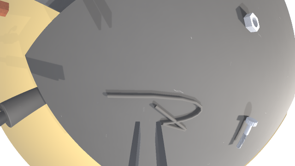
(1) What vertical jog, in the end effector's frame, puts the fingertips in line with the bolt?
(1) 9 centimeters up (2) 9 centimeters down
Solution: 2
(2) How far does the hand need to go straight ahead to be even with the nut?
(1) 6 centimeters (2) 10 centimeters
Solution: 2
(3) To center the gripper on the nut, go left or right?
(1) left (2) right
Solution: 2
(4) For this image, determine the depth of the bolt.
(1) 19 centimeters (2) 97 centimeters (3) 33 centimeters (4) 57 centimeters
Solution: 1
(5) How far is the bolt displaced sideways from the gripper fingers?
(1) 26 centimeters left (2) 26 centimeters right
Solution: 2
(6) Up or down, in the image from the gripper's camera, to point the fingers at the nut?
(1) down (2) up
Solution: 2
